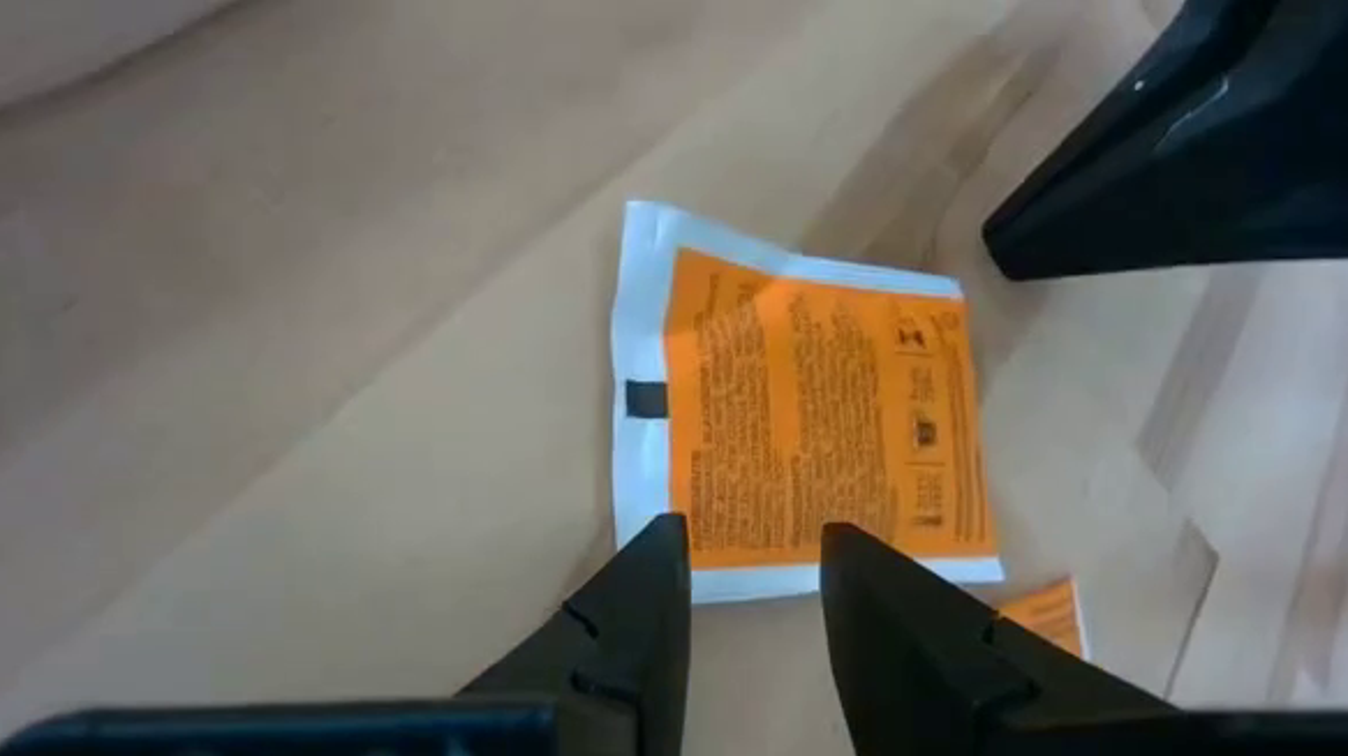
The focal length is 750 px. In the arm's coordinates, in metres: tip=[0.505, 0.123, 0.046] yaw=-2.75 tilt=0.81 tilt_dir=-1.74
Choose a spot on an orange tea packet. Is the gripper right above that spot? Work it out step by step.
Orange tea packet: pixel (812, 433)
Going straight down, the gripper lands at: (702, 565)
Error right in the picture ≈ 0.022 m
Error up in the picture ≈ 0.024 m
Picture right, in the arm's axes = (cos(yaw), sin(yaw)) = (cos(-2.75), sin(-2.75)) = (-0.924, -0.382)
Picture up, in the arm's axes = (-sin(yaw), cos(yaw)) = (0.382, -0.924)
Move = error right · picture right + error up · picture up = 0.022 · (-0.924, -0.382) + 0.024 · (0.382, -0.924) = (-0.011, -0.031) m
Target = tip + move = (0.505, 0.123) + (-0.011, -0.031) = (0.494, 0.092) m
Length of the move = √((-0.011)² + (-0.031)²) = 0.033 m
Lined up (within 0.02 m)? 0.033 ≥ 0.02, so no
